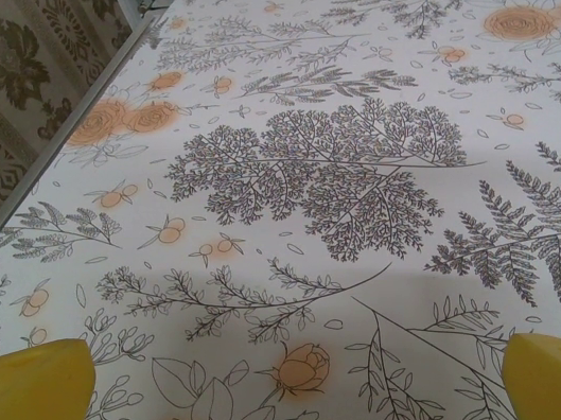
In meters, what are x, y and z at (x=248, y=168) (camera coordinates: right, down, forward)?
(-0.017, -0.022, 0.222)

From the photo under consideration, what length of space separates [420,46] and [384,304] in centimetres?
18.1

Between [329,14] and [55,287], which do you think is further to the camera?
[329,14]

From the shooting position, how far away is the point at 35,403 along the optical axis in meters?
0.077

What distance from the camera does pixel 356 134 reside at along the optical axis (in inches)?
8.75

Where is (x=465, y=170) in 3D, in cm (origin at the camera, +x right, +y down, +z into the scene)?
(8.8, -1.9, 19.4)

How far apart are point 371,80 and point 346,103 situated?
25 millimetres

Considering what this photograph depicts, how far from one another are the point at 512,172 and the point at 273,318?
0.419 ft

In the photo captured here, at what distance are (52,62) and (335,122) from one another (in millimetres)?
276

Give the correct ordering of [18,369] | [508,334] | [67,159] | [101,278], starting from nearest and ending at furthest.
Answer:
1. [18,369]
2. [508,334]
3. [101,278]
4. [67,159]

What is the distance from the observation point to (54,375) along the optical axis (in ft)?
0.271

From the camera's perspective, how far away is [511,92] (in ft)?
0.719

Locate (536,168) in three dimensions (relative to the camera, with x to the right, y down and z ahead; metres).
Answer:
(0.118, -0.019, 0.186)

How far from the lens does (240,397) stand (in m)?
0.150

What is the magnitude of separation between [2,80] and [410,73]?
301 mm

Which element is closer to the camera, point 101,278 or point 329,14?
point 101,278

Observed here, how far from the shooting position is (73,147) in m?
0.263

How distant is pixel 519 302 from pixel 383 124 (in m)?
0.113

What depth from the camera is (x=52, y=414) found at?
3.23 inches

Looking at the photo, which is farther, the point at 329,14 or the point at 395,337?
the point at 329,14

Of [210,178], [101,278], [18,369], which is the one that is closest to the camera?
[18,369]

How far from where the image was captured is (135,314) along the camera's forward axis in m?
0.180

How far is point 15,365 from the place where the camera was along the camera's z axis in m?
0.080
